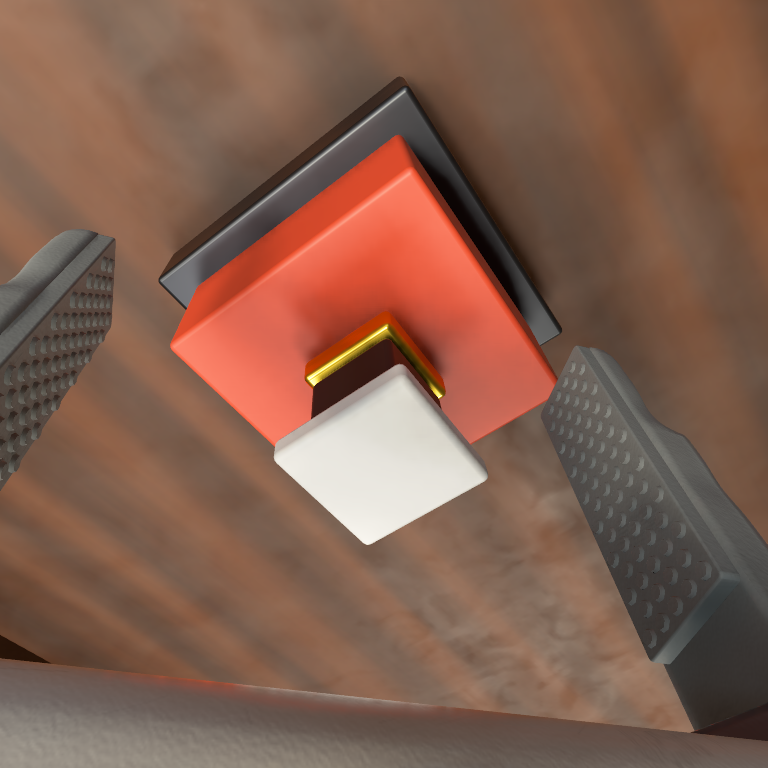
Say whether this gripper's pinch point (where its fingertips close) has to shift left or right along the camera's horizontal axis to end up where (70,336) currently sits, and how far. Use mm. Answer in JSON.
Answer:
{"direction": "left", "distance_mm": 49}

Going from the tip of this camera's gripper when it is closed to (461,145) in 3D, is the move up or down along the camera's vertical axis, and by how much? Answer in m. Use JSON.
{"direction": "up", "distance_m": 0.077}

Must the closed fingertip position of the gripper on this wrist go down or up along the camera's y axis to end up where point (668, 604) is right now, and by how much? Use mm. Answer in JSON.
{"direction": "down", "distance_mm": 46}

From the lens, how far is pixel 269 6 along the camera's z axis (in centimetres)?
20.4

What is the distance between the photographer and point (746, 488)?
333 mm

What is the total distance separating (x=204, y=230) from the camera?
0.781 ft

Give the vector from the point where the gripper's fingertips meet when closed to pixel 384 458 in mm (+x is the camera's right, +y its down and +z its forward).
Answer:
(8, 29, 9)

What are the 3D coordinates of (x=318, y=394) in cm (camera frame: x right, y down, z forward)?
(-1.8, 0.3, 17.7)

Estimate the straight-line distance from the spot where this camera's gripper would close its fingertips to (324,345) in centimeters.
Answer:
4.7

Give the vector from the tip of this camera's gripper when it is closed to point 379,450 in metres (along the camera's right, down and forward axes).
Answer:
(0.007, 0.027, 0.008)

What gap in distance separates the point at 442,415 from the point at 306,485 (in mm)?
39

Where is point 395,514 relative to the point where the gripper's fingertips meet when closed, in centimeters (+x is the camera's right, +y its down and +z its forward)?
(1.1, 4.5, 1.9)

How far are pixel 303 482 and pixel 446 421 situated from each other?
0.128ft

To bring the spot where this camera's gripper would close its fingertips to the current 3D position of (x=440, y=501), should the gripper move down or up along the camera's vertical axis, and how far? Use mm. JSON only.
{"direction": "down", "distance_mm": 42}

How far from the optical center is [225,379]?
196 mm

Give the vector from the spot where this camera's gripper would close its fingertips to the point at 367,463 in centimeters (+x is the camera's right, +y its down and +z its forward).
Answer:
(0.4, 3.1, 1.0)

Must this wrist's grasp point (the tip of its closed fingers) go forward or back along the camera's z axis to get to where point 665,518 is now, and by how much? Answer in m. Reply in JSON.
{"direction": "back", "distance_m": 0.040}

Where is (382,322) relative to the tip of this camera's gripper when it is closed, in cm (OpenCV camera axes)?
(0.7, -0.7, 3.4)

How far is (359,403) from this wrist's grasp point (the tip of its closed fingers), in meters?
0.02

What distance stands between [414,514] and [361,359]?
0.04 metres
